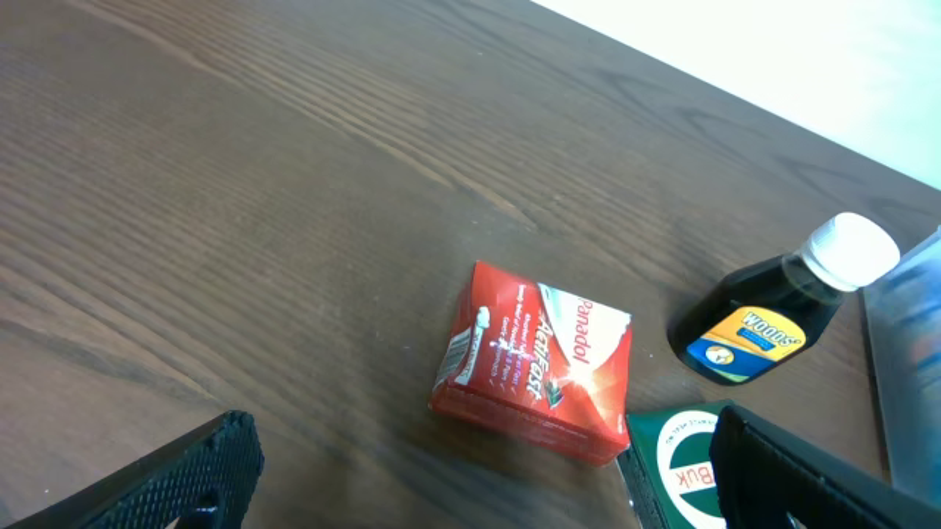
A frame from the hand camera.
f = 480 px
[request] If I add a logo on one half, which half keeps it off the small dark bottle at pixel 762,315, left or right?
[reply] left
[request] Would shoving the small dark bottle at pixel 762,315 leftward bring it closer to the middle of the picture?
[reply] yes
